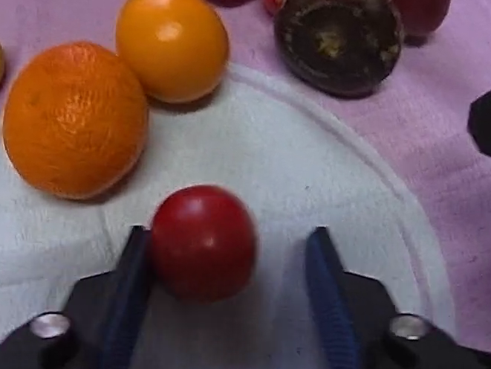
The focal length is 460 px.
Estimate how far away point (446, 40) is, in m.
0.181
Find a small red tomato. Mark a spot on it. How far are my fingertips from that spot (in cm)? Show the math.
Where the fingertips would meet: pixel (227, 247), depth ≈ 13.1 cm
Small red tomato: pixel (203, 242), depth ≈ 10.6 cm
Forward = object depth − fingertip depth = 10.6 − 13.1 = -2.5 cm
Right of the fingertips ≈ -0.6 cm
Down from the fingertips ≈ -0.8 cm
Total distance = √(forward² + right² + down²) = √((-2.5)² + (-0.6)² + (-0.8)²) = 2.7 cm
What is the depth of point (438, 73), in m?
0.170
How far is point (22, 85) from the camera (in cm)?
11.8
